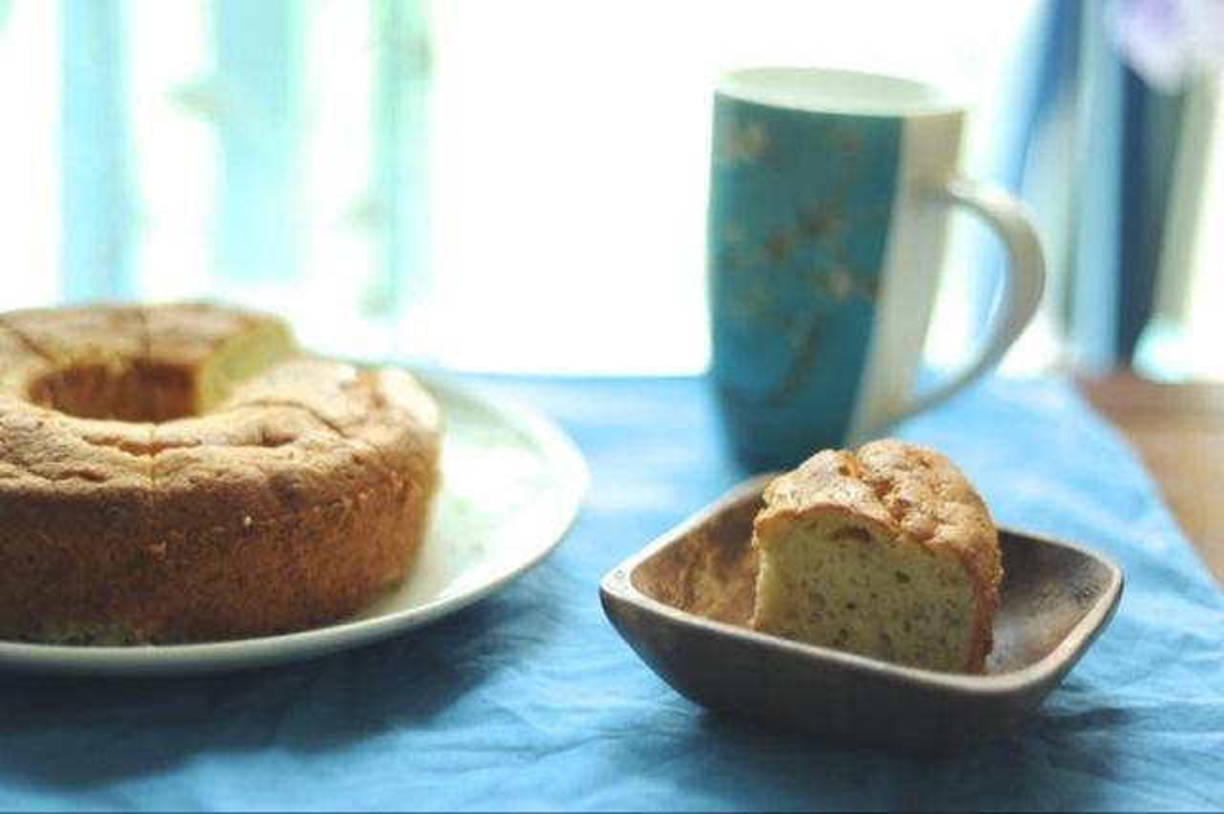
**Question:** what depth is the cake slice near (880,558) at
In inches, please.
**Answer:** Approx. 25.7 inches

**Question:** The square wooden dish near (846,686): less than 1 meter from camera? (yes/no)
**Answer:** Yes

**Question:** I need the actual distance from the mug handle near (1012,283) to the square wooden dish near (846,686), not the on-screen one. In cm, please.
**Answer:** Approx. 23.7 centimeters

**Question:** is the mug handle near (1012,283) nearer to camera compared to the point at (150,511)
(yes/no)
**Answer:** No

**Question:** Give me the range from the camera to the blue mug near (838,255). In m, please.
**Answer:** Approx. 0.820 meters

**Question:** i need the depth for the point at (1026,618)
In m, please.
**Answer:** Approx. 0.705 meters

